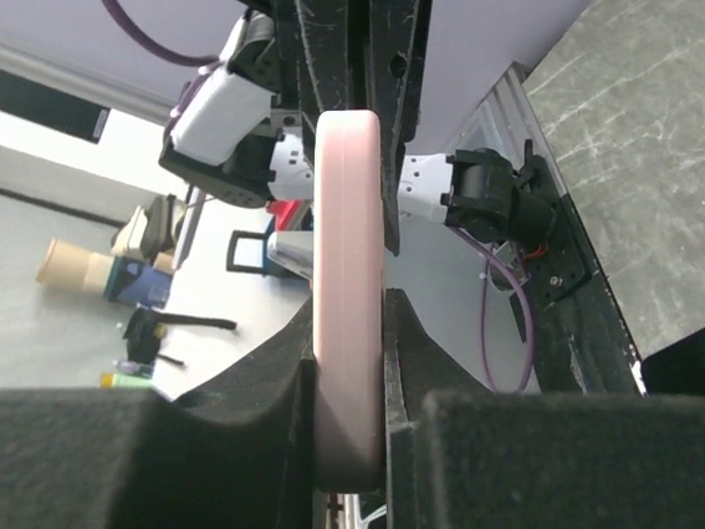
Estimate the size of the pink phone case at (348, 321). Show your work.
Real size ≈ 6.7 cm
Edges: (348, 111), (348, 492)
Size in the image = 492 - 111 = 381 px
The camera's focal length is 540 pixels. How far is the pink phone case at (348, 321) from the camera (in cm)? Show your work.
Depth = focal length · real size / size in the image = 540 · 6.7 / 381 = 9.5 cm
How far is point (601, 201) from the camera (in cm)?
58.7
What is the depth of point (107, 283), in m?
2.85
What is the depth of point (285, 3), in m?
0.23
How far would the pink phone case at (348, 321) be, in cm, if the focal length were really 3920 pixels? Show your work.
Depth = focal length · real size / size in the image = 3920 · 6.7 / 381 = 68.9 cm
